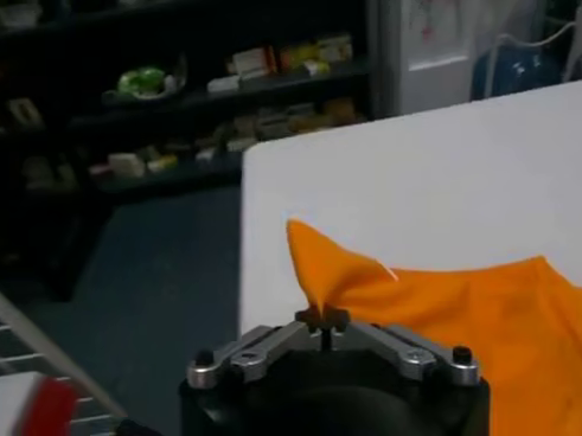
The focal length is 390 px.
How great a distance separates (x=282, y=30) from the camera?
172.8 cm

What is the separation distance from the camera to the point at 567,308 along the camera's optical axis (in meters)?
0.310

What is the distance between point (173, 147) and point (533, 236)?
1800 millimetres

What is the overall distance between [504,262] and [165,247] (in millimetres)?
1568

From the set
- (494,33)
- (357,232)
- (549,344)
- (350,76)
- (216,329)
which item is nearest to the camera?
(549,344)

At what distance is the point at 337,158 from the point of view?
1.793 feet

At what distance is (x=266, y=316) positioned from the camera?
1.220 ft

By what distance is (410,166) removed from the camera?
50.5 cm

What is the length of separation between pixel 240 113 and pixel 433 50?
0.917 meters

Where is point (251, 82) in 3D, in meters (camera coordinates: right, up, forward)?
(-0.169, 0.587, 1.696)

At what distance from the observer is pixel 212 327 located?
1388 millimetres

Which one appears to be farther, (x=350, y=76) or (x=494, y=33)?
(x=494, y=33)

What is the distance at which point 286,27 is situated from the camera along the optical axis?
1.722m

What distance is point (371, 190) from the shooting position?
48.2 centimetres

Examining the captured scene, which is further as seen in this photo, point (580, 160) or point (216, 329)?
point (216, 329)

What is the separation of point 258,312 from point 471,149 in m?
0.349

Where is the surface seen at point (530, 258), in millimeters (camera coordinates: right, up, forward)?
(221, -38, 350)

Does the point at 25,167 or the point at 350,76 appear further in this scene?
the point at 25,167

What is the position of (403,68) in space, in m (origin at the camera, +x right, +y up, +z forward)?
(0.445, 0.591, 1.525)

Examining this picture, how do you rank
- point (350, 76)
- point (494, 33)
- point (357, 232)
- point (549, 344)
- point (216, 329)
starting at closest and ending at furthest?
point (549, 344)
point (357, 232)
point (216, 329)
point (350, 76)
point (494, 33)

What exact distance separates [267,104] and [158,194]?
73.2 centimetres

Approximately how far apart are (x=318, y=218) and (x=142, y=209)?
1.706 m

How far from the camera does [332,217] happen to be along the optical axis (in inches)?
18.09
